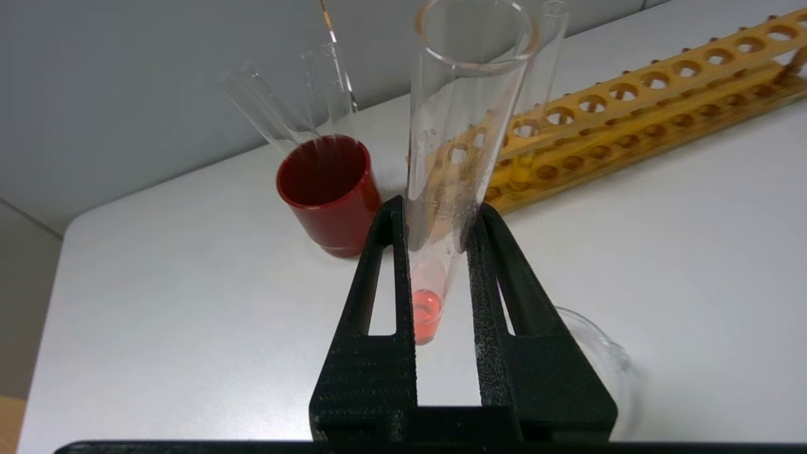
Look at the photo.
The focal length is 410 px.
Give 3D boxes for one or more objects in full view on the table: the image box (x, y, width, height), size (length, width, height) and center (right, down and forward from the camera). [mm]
red cup: [276, 135, 105, 122], [79, 79, 92], [-61, -21, 374] mm

